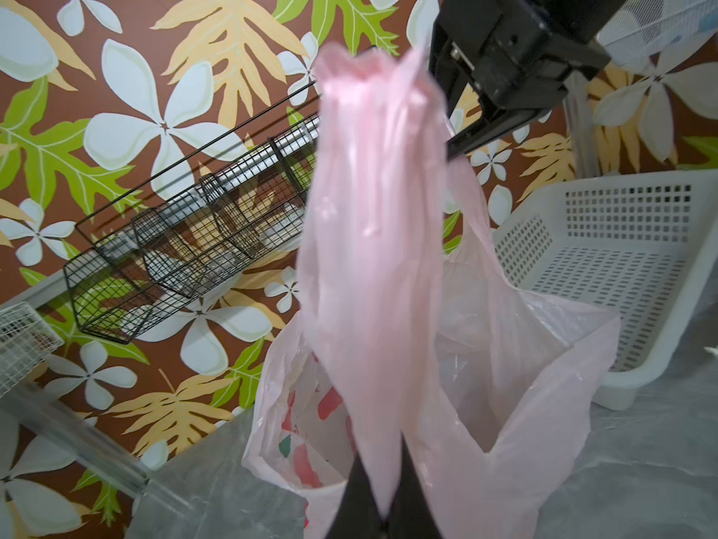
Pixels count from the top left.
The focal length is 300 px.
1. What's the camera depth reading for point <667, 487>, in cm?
25.2 centimeters.
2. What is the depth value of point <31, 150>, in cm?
About 48.4 centimeters.
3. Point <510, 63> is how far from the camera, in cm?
Its depth is about 11.1 centimeters.
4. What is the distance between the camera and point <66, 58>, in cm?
Approximately 45.6 centimeters.
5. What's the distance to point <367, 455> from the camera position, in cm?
7.5 centimeters from the camera.
